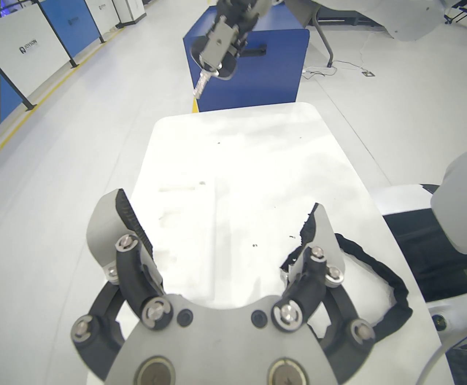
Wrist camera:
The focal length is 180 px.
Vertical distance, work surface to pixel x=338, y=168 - 0.0 centimetres
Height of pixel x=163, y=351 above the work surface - 29.7 centimetres
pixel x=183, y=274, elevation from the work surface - 3.3 centimetres
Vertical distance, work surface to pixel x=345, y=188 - 0.0 centimetres
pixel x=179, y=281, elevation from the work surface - 3.4 centimetres
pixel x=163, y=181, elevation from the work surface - 2.9 centimetres
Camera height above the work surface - 36.3 centimetres
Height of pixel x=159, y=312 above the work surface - 29.6 centimetres
